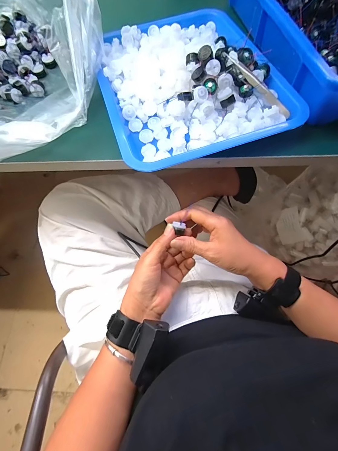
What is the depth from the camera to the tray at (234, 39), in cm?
35.5
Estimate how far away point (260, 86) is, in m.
0.319
